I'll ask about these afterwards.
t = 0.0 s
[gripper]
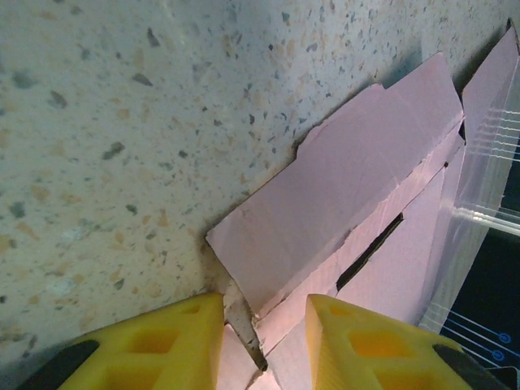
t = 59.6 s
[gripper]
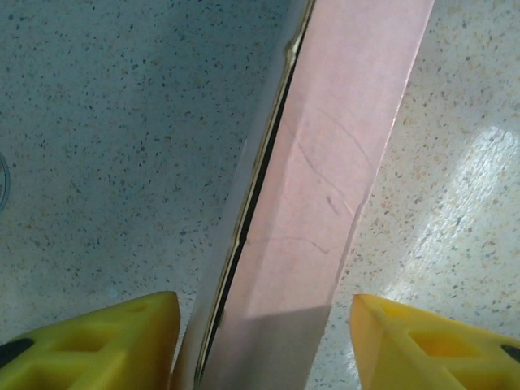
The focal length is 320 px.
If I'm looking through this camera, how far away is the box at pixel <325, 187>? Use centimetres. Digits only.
8.6
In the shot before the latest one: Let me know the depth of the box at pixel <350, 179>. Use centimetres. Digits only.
10.5
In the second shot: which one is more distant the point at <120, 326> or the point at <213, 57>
point at <213, 57>
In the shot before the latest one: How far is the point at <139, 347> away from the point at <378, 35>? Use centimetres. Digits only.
12.3
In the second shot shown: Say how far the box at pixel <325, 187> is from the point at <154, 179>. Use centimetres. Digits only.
17.0
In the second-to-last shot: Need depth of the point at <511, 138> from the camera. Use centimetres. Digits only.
47.0
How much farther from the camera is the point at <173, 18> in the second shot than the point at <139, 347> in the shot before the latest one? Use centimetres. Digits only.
15.0
